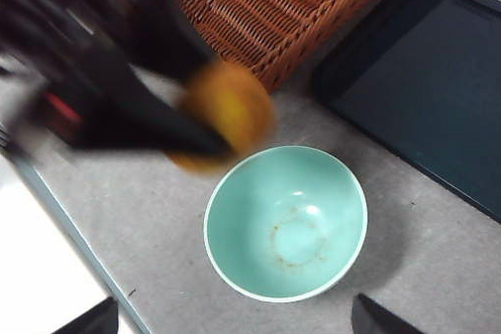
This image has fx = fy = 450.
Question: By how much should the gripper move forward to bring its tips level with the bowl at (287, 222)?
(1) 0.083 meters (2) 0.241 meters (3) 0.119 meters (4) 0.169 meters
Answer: 2

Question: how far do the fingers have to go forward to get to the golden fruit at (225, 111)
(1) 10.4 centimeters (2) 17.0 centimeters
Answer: 1

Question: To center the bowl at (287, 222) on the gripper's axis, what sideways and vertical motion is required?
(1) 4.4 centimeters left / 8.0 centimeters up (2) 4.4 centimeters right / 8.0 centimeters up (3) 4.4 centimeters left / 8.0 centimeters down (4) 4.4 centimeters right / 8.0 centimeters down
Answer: 4

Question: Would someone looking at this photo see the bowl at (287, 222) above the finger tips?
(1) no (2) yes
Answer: 2

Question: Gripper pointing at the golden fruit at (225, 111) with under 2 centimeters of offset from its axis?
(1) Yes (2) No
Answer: 2

